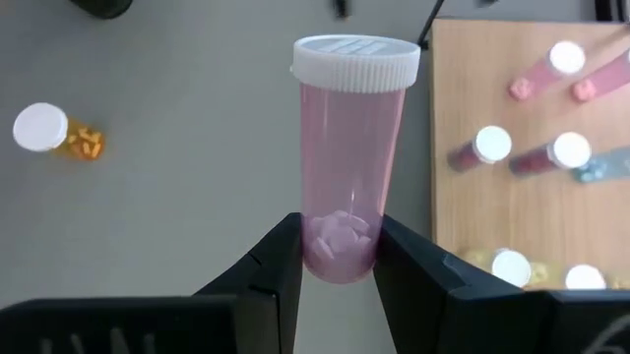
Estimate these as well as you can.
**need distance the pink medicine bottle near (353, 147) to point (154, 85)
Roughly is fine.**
37 centimeters.

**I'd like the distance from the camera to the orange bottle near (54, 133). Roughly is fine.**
29 centimeters.

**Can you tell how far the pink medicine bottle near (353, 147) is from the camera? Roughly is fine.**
7 centimeters.

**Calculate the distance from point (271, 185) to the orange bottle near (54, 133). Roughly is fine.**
21 centimeters.

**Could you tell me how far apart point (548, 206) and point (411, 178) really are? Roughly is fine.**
12 centimeters.

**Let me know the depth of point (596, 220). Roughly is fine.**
28 centimeters.

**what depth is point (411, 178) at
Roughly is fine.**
34 centimeters.

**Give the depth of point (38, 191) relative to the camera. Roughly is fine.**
35 centimeters.

